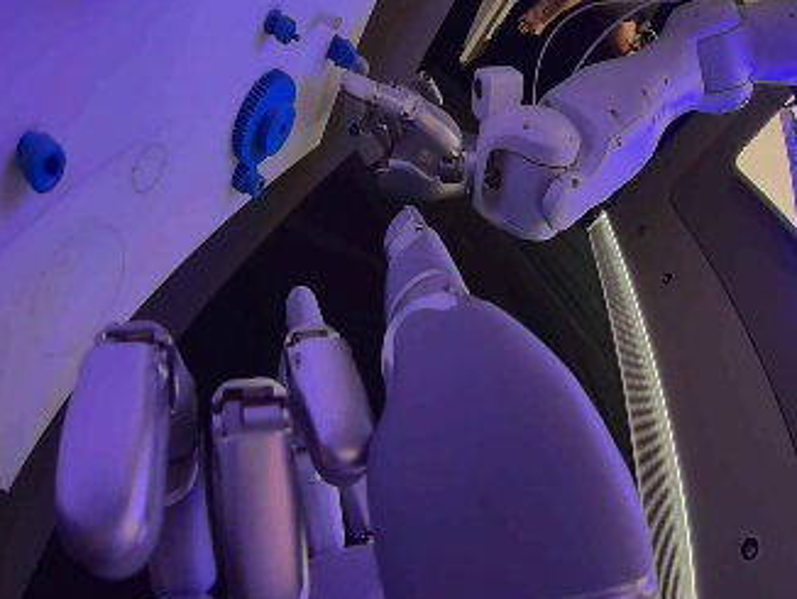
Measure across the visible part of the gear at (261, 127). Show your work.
Physical span ≈ 5.8 cm
Edge pixels: (243, 165), (287, 77)
Apparent span = √((287 - 243)² + (165 - 77)²) = 98 px
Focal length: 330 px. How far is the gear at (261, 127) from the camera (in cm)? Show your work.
Distance = focal length × physical span / apparent span = 330 × 5.8 / 98 = 19.5 cm
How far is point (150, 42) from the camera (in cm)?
8.7
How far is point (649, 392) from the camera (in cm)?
142.8
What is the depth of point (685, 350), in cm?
136.5
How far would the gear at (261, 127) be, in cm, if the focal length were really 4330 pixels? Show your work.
Distance = focal length × physical span / apparent span = 4330 × 5.8 / 98 = 256.3 cm
